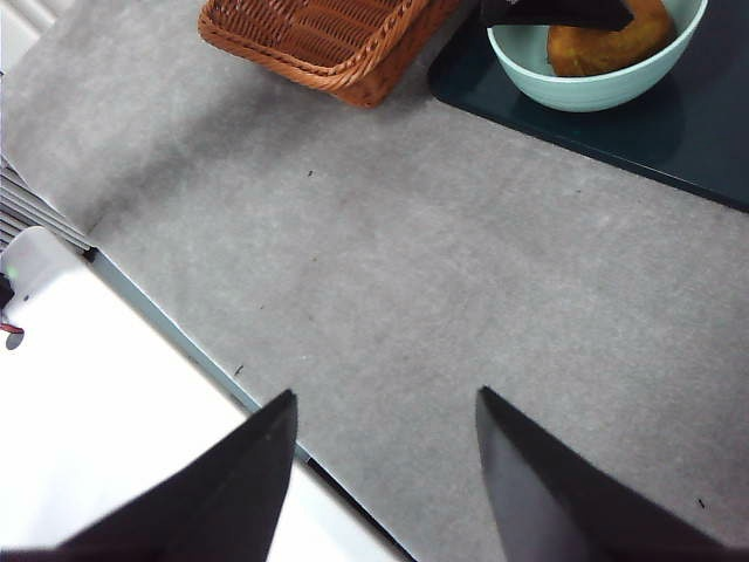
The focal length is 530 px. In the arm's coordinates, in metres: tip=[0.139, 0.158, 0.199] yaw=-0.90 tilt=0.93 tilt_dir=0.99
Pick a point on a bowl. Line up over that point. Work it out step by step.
Bowl: at (519, 46)
Going straight down, the gripper lands at: (518, 493)
Error right in the picture ≈ 0.038 m
Error up in the picture ≈ 0.268 m
Picture right, in the arm's axes = (cos(yaw), sin(yaw)) = (cos(-0.90), sin(-0.90)) = (0.622, -0.783)
Picture up, in the arm's axes = (-sin(yaw), cos(yaw)) = (0.783, 0.622)
Move = error right × picture right + error up × picture up = 0.038 × (0.622, -0.783) + 0.268 × (0.783, 0.622) = (0.233, 0.137) m
Goal = tip + move = (0.139, 0.158) + (0.233, 0.137) = (0.372, 0.295) m
Distance to move = √(0.233² + 0.137²) = 0.270 m
Lined up before the move (within 0.02 m)? 0.270 ≥ 0.02, so no
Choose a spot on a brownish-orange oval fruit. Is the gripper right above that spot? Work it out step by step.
Brownish-orange oval fruit: at (581, 52)
Going straight down, the gripper lands at: (518, 493)
Error right in the picture ≈ 0.072 m
Error up in the picture ≈ 0.239 m
Picture right, in the arm's axes = (cos(yaw), sin(yaw)) = (cos(-0.90), sin(-0.90)) = (0.622, -0.783)
Picture up, in the arm's axes = (-sin(yaw), cos(yaw)) = (0.783, 0.622)
Move = error right × picture right + error up × picture up = 0.072 × (0.622, -0.783) + 0.239 × (0.783, 0.622) = (0.232, 0.092) m
Goal = tip + move = (0.139, 0.158) + (0.232, 0.092) = (0.371, 0.250) m
Distance to move = √(0.232² + 0.092²) = 0.250 m
Lined up (within 0.02 m)? 0.250 ≥ 0.02, so no
